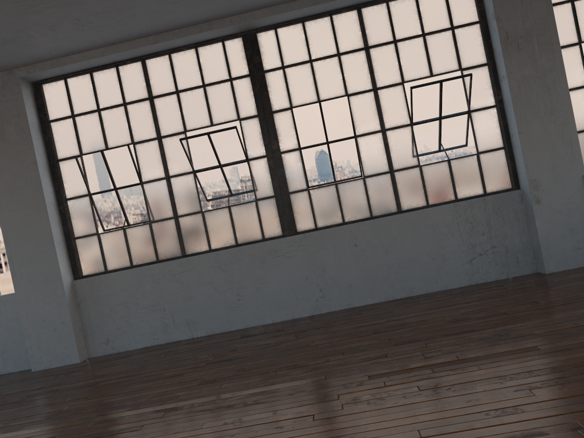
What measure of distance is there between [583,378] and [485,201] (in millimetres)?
3117

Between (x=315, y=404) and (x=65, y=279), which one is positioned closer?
(x=315, y=404)

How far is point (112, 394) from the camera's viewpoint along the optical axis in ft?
12.8

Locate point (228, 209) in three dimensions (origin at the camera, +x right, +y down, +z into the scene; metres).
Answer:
(-0.70, -0.26, 5.60)

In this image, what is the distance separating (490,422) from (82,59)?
17.1ft

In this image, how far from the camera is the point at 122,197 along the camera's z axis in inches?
225

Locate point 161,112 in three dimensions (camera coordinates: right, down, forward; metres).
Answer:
(-1.45, -1.35, 5.62)

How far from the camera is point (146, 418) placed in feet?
10.4

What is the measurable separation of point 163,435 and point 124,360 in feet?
8.30

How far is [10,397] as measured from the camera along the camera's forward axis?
4.54 m

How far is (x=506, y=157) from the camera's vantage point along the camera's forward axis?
535 cm

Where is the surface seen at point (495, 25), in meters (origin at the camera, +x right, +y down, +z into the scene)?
(2.06, -2.09, 5.10)

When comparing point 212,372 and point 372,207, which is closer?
point 212,372

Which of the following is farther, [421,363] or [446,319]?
[446,319]

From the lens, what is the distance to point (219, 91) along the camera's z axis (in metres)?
5.56

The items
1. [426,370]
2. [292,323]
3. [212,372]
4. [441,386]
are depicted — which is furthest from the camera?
[292,323]

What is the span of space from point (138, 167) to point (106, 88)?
0.97 meters

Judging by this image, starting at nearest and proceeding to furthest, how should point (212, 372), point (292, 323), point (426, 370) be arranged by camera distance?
point (426, 370), point (212, 372), point (292, 323)

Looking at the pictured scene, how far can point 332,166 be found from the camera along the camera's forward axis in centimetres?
558

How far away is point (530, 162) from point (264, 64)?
9.71 feet

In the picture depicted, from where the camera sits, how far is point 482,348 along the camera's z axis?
126 inches

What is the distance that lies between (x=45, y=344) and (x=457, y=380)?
180 inches

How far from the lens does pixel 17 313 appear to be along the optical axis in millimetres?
5741
